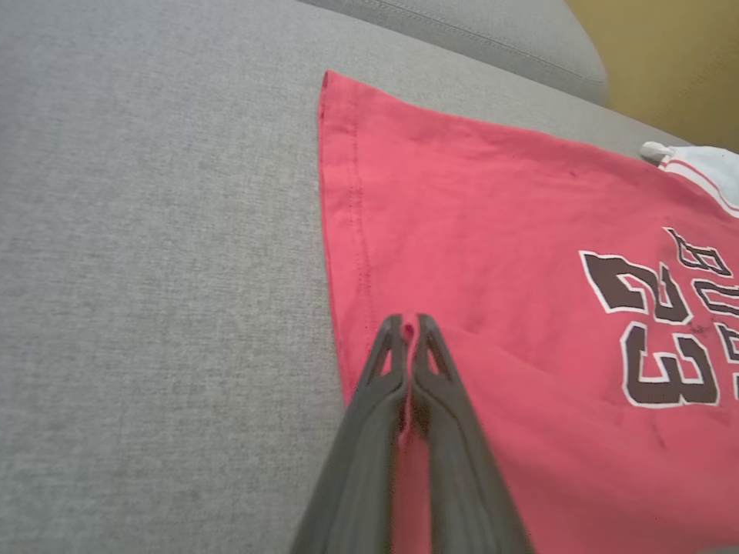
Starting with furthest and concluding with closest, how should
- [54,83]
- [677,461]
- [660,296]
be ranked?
[660,296] > [54,83] > [677,461]

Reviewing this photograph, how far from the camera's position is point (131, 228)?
0.15 m

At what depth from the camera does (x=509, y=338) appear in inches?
6.34

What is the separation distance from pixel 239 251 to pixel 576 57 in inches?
23.91

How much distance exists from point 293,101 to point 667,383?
249 mm

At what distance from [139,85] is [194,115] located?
1.22 inches

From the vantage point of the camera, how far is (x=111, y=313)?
0.13 metres

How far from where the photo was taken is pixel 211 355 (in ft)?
0.43

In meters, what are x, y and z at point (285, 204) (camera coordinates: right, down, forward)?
(-0.037, -0.032, 0.173)

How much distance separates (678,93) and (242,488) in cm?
73.7

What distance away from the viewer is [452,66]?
1.005ft

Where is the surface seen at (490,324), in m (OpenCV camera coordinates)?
(0.054, 0.021, 0.163)

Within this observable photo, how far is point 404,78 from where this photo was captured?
26.5 cm

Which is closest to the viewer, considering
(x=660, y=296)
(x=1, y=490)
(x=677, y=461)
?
(x=1, y=490)

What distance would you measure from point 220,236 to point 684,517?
0.20m

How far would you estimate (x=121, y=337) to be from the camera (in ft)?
0.42

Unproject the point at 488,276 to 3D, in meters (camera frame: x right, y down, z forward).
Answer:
(0.057, 0.000, 0.177)

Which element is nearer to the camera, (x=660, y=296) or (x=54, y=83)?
(x=54, y=83)

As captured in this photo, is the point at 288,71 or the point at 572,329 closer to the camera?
the point at 572,329

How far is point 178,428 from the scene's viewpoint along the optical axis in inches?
4.71

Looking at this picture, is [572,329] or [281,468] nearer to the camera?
[281,468]

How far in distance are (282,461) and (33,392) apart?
0.249ft

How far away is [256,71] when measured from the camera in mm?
221
